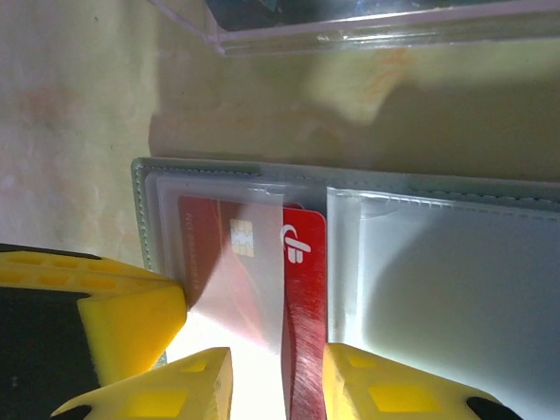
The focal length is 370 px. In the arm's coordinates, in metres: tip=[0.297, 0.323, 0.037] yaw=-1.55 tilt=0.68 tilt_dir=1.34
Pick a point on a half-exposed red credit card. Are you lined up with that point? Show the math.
Half-exposed red credit card: pixel (304, 303)
Going straight down, the gripper lands at: (307, 337)
Offset right in the image ≈ -0.001 m
Offset up in the image ≈ 0.011 m
Image right, in the arm's axes = (cos(yaw), sin(yaw)) = (cos(-1.55), sin(-1.55)) = (0.021, -1.000)
Image up, in the arm's axes = (-sin(yaw), cos(yaw)) = (1.000, 0.021)
Move = offset right × image right + offset up × image up = -0.001 × (0.021, -1.000) + 0.011 × (1.000, 0.021) = (0.011, 0.001) m
Target = tip + move = (0.297, 0.323) + (0.011, 0.001) = (0.308, 0.324) m
Distance to move = √(0.011² + 0.001²) = 0.011 m
Lined up (within 0.02 m)? 0.011 < 0.02, so yes
